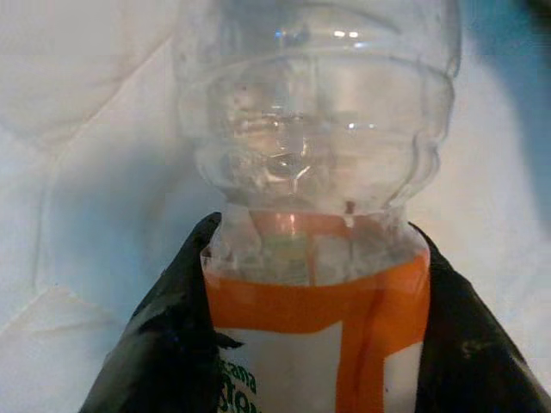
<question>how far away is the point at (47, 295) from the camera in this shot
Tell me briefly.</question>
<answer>Roughly 98 mm from the viewpoint.</answer>
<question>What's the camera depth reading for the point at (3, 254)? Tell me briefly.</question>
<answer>Around 95 mm.</answer>
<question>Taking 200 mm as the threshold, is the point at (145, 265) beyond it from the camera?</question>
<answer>No.</answer>
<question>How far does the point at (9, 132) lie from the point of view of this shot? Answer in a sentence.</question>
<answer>The depth is 94 mm.</answer>
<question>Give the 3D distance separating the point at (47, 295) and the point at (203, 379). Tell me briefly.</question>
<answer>Looks like 64 mm.</answer>
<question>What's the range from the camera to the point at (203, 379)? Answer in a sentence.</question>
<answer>I'd estimate 61 mm.</answer>
